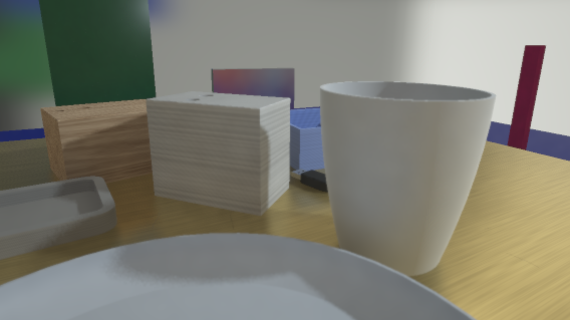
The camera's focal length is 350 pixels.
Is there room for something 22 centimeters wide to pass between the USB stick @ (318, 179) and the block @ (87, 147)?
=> No.
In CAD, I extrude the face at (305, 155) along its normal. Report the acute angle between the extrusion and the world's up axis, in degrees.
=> Approx. 90 degrees.
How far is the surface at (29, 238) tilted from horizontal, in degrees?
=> Approx. 90 degrees.
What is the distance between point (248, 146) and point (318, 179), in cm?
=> Approx. 8 centimeters.
